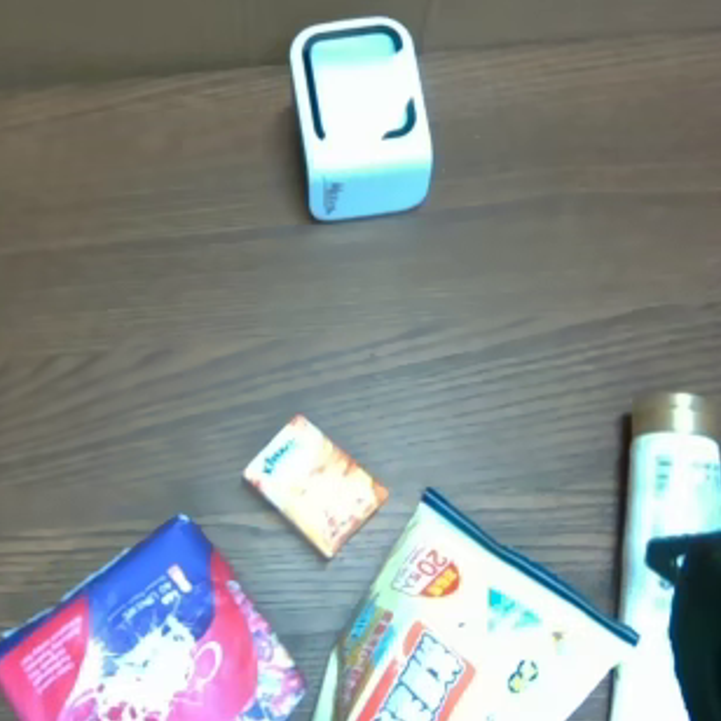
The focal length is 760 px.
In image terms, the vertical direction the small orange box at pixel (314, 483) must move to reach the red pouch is down.
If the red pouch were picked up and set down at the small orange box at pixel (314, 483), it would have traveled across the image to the right.
